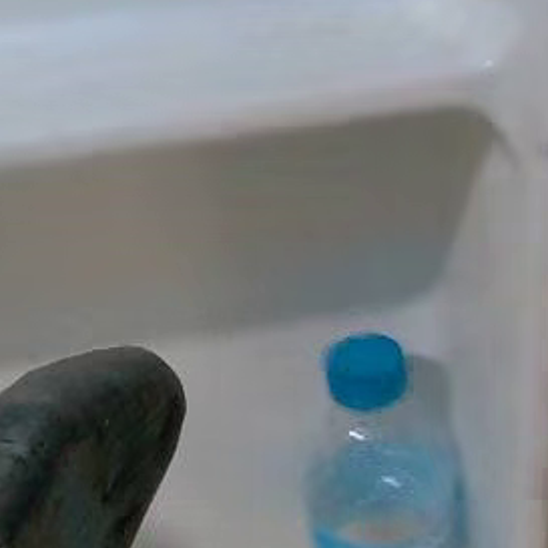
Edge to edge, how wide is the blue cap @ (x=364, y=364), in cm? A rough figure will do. 3 centimeters
